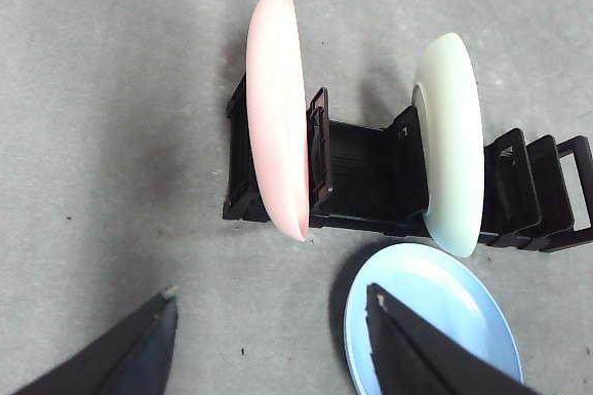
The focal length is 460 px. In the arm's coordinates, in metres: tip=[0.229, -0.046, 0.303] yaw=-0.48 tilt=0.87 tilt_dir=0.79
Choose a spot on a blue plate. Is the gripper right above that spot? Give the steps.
Blue plate: pixel (419, 274)
Going straight down, the gripper lands at: (153, 382)
Error right in the picture ≈ 0.248 m
Error up in the picture ≈ 0.103 m
Picture right, in the arm's axes = (cos(yaw), sin(yaw)) = (cos(-0.48), sin(-0.48)) = (0.887, -0.462)
Picture up, in the arm's axes = (-sin(yaw), cos(yaw)) = (0.462, 0.887)
Move = error right × picture right + error up × picture up = 0.248 × (0.887, -0.462) + 0.103 × (0.462, 0.887) = (0.268, -0.023) m
Goal = tip + move = (0.229, -0.046) + (0.268, -0.023) = (0.497, -0.069) m
Length of the move = √(0.268² + (-0.023)²) = 0.269 m
Lined up (within 0.02 m)? 0.269 ≥ 0.02, so no
